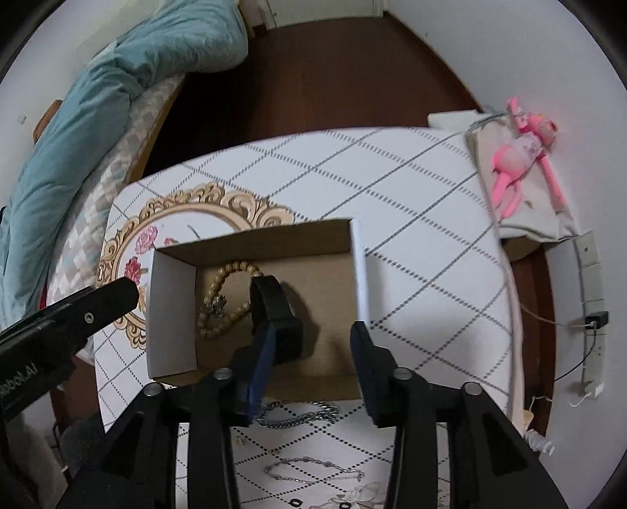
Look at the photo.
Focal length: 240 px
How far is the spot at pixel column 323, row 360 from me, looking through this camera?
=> 20.3 centimetres.
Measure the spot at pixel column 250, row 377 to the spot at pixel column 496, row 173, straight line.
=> 70.2 centimetres.
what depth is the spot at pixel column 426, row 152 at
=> 23.4 centimetres.
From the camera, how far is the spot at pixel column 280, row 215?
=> 24.5 centimetres.
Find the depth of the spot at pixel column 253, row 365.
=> 8.6 centimetres.
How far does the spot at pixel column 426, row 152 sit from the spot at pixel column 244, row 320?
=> 26.9 centimetres.
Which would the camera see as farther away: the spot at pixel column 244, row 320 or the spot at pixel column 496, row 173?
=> The spot at pixel column 496, row 173.
